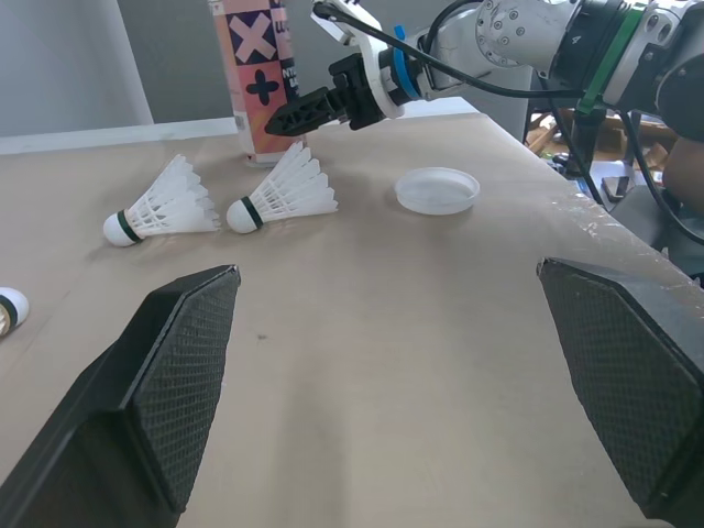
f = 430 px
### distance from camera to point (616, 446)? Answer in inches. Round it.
around 3 in

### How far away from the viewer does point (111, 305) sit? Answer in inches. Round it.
around 11 in

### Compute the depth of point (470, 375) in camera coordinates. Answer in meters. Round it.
around 0.20 m

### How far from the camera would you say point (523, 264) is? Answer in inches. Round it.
around 11 in

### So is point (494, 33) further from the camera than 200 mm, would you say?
yes

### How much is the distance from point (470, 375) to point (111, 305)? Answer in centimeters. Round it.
around 22 cm

